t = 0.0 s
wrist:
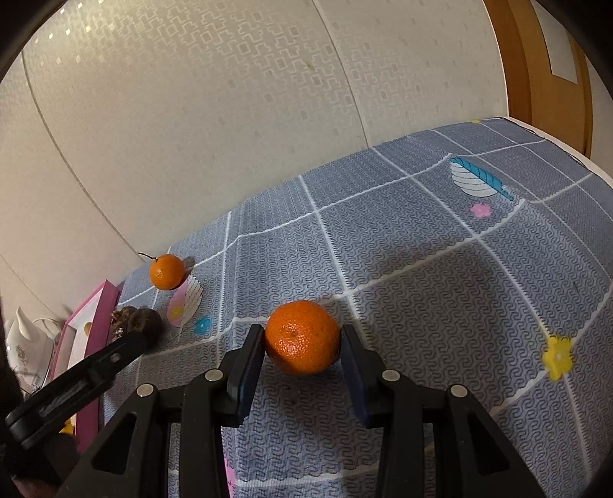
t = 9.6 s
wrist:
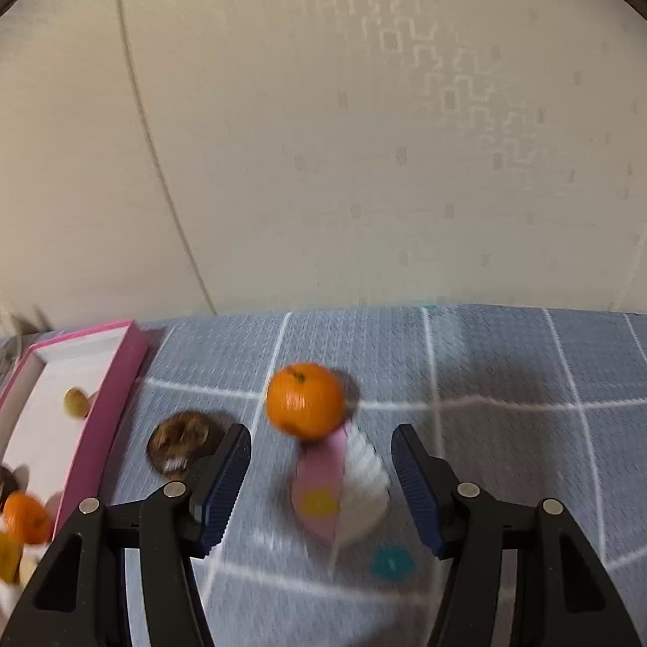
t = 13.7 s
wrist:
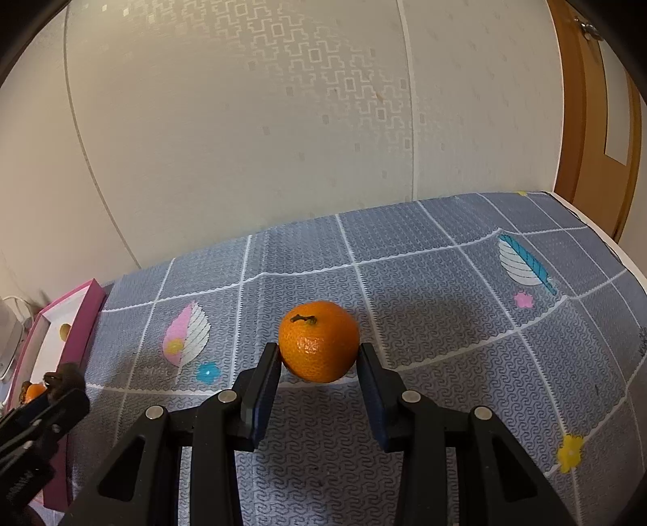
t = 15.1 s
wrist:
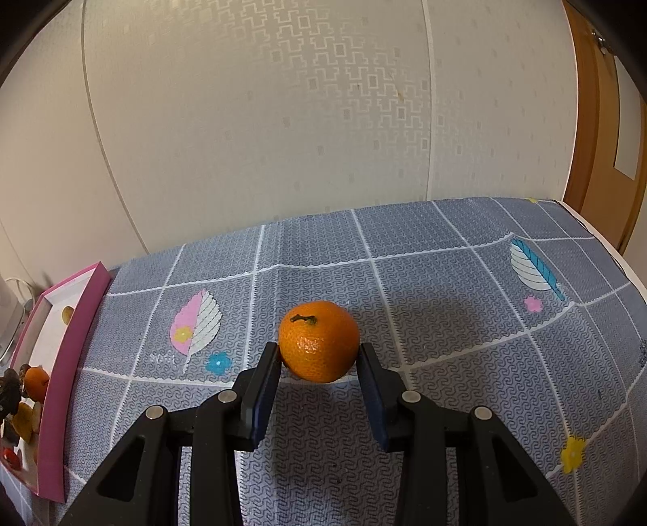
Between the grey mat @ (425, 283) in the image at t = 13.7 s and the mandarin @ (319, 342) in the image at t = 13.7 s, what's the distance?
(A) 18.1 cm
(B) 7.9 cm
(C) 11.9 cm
(C)
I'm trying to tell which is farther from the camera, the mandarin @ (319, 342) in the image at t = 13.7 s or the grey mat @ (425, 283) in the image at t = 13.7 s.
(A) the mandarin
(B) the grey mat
(B)
